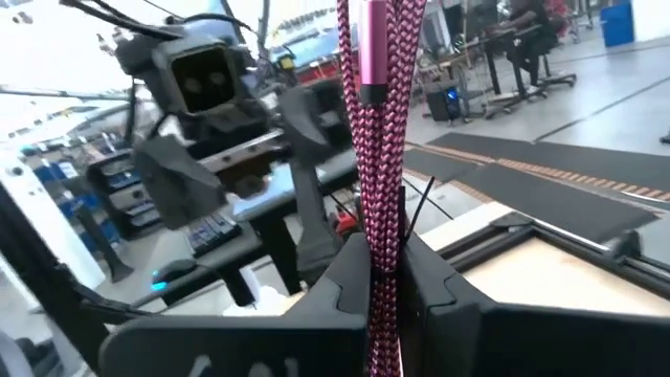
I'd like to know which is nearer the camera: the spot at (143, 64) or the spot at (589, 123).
The spot at (143, 64)
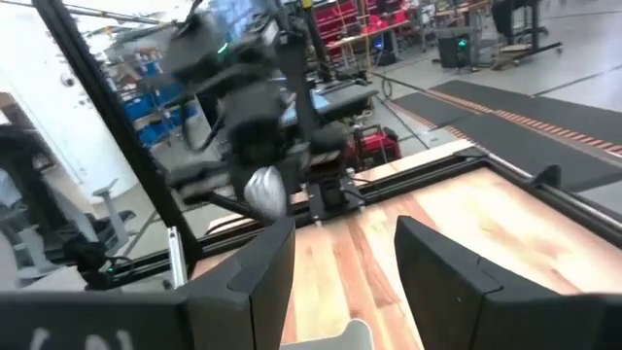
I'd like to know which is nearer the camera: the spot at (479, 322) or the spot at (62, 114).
The spot at (479, 322)
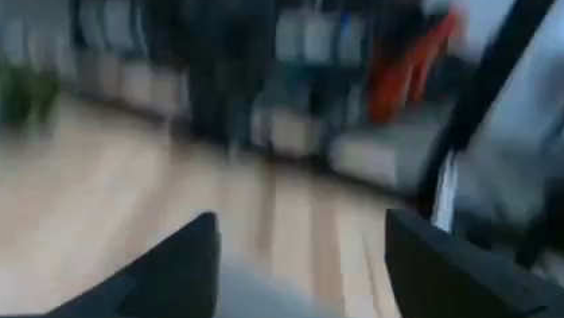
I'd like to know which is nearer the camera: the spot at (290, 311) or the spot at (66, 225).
The spot at (290, 311)
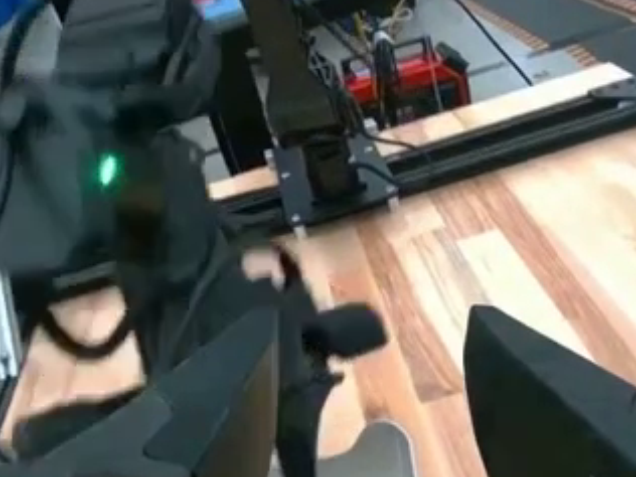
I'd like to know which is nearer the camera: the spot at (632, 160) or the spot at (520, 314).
The spot at (520, 314)
